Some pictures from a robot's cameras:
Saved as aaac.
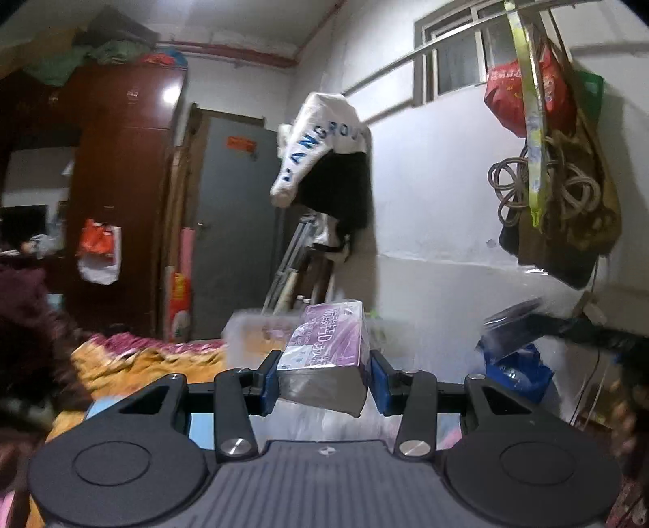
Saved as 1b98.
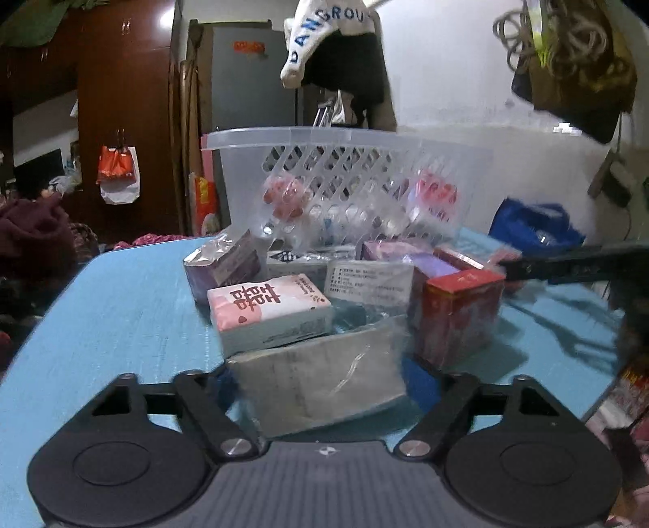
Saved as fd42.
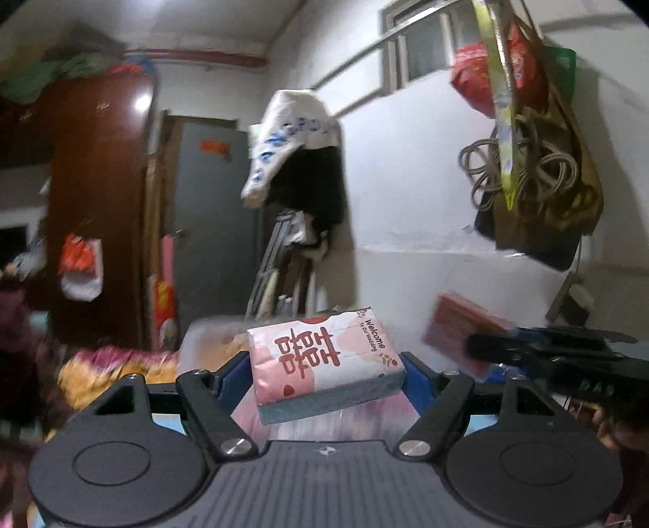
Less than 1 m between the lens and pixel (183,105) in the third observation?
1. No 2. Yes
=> 1
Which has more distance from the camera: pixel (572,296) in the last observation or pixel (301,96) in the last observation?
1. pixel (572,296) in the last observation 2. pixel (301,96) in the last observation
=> 2
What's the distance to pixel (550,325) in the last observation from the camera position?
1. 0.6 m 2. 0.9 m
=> 1
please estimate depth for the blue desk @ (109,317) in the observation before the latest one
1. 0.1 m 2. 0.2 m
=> 2
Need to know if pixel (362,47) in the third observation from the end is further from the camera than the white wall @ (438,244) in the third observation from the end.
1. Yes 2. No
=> 1
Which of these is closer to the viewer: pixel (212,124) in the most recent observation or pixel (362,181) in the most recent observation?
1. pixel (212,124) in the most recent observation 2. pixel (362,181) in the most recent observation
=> 2
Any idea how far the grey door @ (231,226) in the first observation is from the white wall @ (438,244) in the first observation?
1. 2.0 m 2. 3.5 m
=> 1
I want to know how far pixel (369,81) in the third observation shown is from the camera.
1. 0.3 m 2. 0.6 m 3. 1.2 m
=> 3
